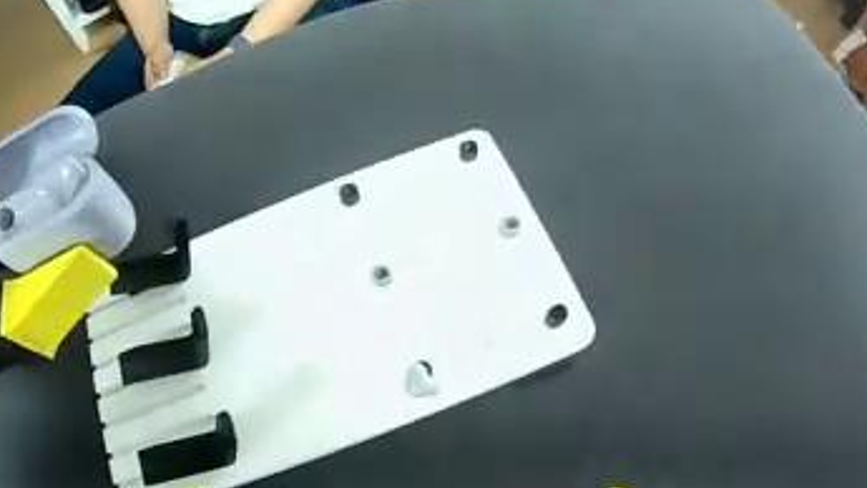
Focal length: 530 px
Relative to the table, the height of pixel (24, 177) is 17.9 cm.
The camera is 28.6 cm above the table.
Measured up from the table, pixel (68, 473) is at 0.0 cm.
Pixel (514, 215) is 1.5 cm above the table.
